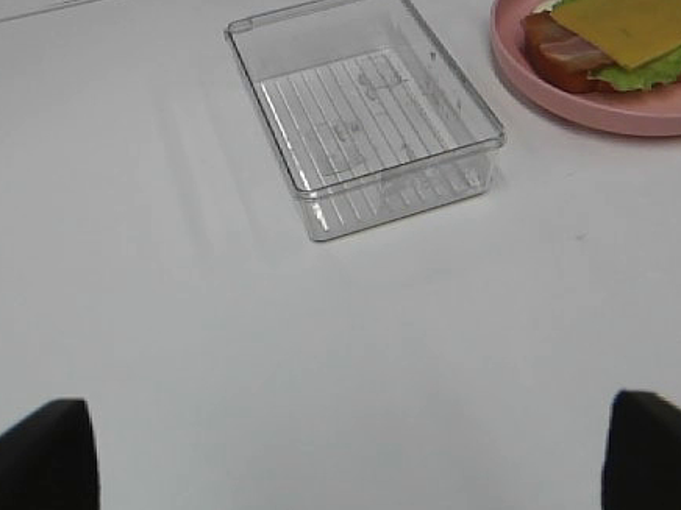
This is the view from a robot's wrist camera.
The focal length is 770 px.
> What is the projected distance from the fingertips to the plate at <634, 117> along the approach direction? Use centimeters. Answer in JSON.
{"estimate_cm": 39.3}
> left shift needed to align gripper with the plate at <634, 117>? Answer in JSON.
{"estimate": false}
